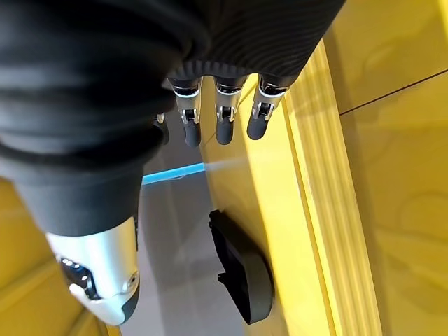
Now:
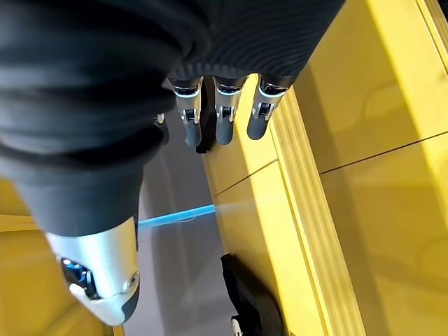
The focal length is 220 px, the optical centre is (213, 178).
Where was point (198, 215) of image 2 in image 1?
[188, 174]
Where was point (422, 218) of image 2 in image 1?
[445, 168]
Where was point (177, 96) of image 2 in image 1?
on the gripper
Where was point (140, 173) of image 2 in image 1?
on the gripper
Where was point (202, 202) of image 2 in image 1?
[192, 161]
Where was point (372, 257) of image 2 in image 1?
[375, 214]
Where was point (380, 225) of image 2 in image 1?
[390, 179]
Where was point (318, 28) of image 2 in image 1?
on the gripper
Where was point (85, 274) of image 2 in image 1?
on the gripper
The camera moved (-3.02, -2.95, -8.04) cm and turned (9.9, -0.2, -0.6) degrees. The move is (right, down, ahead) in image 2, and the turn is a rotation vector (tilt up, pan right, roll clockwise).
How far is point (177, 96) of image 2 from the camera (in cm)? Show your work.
Match in image 1: it moves with the camera, so can't triangulate
Estimated depth ~ 13.3 cm
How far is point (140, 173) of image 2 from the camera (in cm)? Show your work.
Match in image 1: it moves with the camera, so can't triangulate
Estimated depth ~ 6.4 cm
